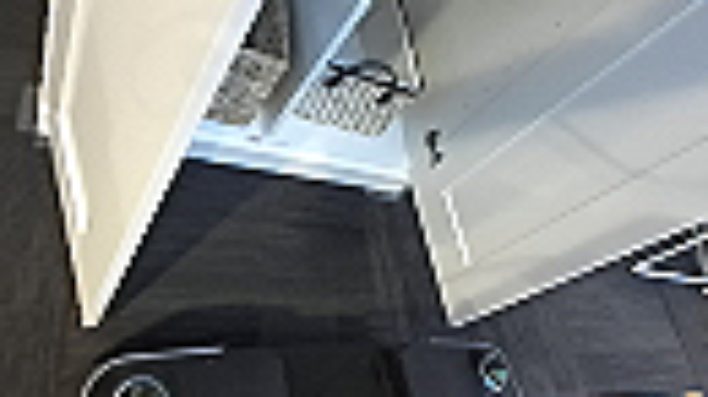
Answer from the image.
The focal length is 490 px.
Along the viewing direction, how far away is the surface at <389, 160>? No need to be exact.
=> 1171mm
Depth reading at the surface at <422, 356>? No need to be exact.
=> 752mm
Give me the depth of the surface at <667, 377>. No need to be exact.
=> 1470mm
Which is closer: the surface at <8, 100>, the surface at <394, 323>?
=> the surface at <8, 100>
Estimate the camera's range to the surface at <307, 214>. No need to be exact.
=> 1110mm
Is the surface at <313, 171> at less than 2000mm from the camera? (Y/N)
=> Y
